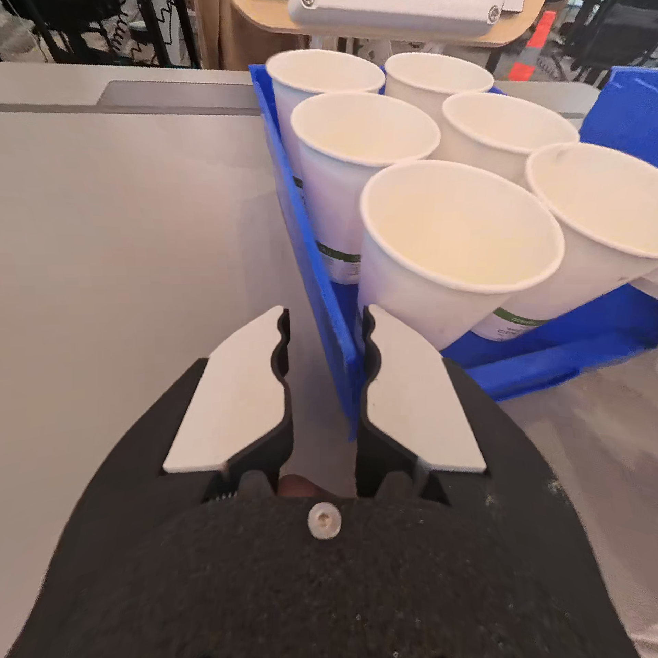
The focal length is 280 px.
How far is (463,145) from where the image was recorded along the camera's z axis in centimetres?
17.5

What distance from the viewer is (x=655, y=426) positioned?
19.5 cm

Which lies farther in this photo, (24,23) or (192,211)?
(24,23)

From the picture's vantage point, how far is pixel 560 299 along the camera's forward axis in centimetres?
15.6

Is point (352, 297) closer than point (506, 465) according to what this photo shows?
No

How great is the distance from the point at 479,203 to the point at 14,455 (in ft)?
0.958

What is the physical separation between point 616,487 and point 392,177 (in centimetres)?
23.0

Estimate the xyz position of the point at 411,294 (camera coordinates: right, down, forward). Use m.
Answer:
(0.035, -0.015, 0.117)

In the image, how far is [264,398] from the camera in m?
0.078

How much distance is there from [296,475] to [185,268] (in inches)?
7.53

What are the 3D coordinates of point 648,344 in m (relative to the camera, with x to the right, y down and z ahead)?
(0.195, 0.010, 0.169)

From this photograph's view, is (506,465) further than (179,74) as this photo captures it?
No

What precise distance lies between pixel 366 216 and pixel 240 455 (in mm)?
99

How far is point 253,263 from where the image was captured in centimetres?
25.0

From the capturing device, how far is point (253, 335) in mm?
103

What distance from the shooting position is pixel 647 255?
4.63 inches

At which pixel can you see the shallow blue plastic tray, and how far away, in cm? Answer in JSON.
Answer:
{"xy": [313, 249], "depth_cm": 13.6}

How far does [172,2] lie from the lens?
1706 millimetres
